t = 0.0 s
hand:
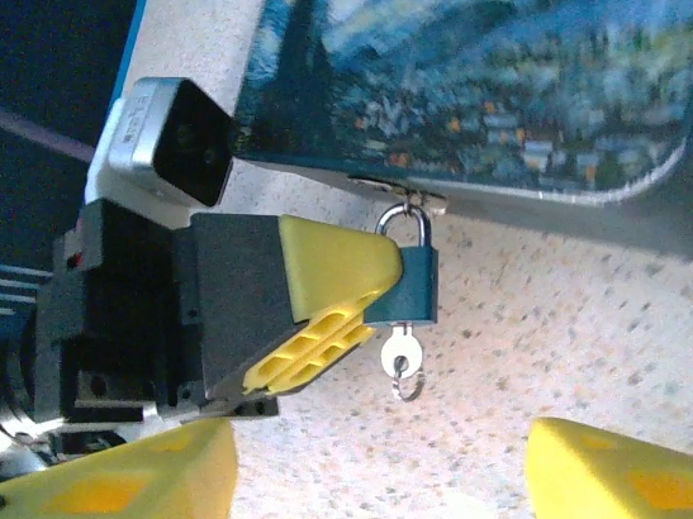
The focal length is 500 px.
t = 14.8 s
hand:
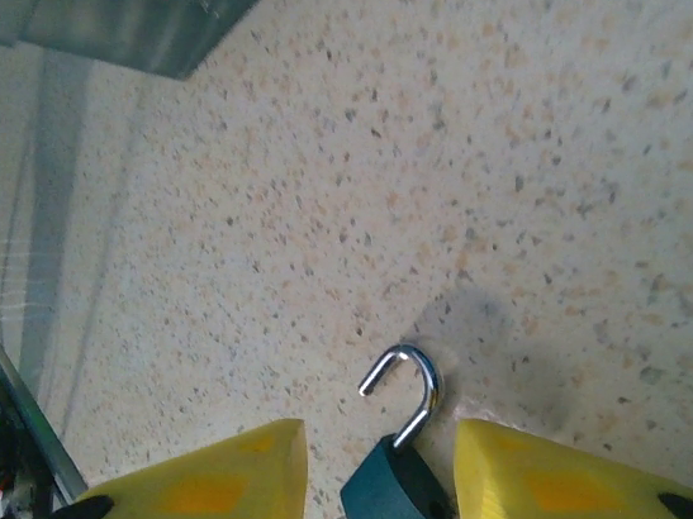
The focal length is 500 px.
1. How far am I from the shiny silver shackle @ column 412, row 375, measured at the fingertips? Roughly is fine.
Approx. 0.03 m
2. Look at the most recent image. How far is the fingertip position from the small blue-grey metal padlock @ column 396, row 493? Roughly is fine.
Approx. 0.03 m
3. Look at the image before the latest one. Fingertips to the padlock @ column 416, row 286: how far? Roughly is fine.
Approx. 0.07 m
